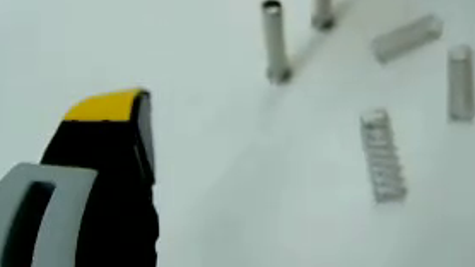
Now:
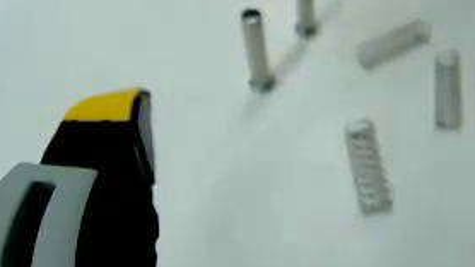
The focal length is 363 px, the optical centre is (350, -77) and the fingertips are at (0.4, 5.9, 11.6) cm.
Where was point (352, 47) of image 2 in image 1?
[367, 40]
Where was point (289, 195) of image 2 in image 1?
[304, 185]
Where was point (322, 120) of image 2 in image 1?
[336, 112]
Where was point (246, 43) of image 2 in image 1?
[266, 33]
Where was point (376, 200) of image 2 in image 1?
[390, 188]
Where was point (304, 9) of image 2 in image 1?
[323, 2]
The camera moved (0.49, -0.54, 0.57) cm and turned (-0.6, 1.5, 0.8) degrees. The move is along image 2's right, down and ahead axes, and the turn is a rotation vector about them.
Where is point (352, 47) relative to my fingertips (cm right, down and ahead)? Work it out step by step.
Same point in image 1: (367, 40)
Lens distortion: too large to triangulate
Depth by eye ~ 23.8 cm
Right of the camera ~ 0.2 cm
Down from the camera ~ 8.4 cm
From the fingertips = (right, down, depth) - fingertips = (0.2, 8.4, 23.8) - (0.4, 5.9, 11.6) = (-0.2, 2.5, 12.2) cm
Between the fingers? no
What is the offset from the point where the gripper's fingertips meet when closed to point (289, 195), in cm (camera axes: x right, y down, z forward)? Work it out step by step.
Same point in image 1: (304, 185)
Lens distortion: too large to triangulate
Depth by eye ~ 13.9 cm
Right of the camera ~ -3.0 cm
Down from the camera ~ 13.3 cm
From the fingertips = (right, down, depth) - fingertips = (-3.0, 13.3, 13.9) - (0.4, 5.9, 11.6) = (-3.4, 7.4, 2.3) cm
Between the fingers? no
